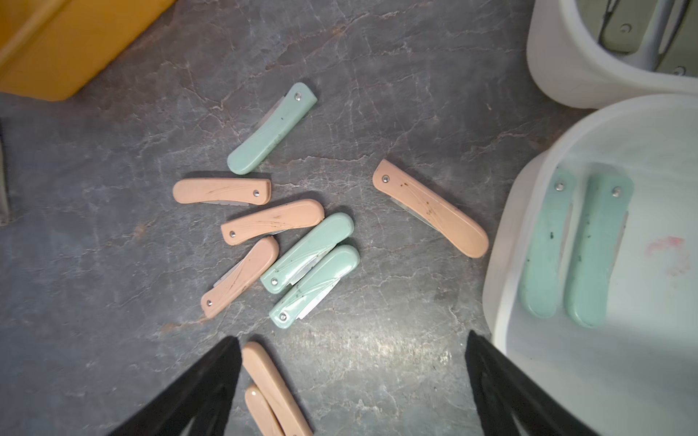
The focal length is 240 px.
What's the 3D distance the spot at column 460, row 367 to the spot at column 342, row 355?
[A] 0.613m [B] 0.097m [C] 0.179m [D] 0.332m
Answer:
[B]
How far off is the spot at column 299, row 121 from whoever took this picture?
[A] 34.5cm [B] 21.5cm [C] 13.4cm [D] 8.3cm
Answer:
[B]
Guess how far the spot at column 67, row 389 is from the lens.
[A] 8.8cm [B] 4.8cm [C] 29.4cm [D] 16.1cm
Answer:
[C]
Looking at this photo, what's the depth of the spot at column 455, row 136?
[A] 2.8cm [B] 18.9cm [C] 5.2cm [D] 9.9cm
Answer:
[B]
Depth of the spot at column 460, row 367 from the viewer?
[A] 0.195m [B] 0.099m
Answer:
[A]
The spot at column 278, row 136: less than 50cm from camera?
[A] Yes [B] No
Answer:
[A]
